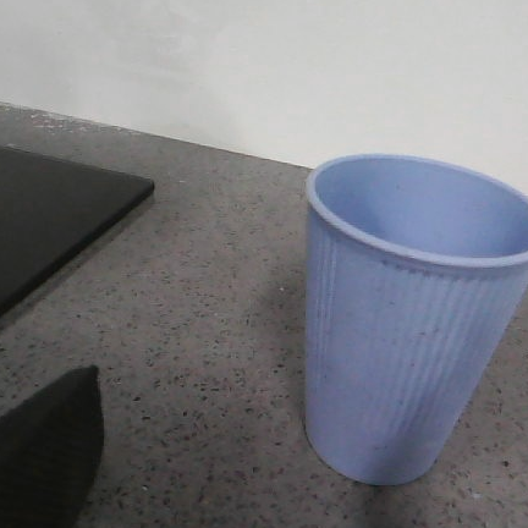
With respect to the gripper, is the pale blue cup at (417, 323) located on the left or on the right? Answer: Going by the photo, right.
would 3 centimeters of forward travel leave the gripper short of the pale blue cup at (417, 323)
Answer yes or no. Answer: yes
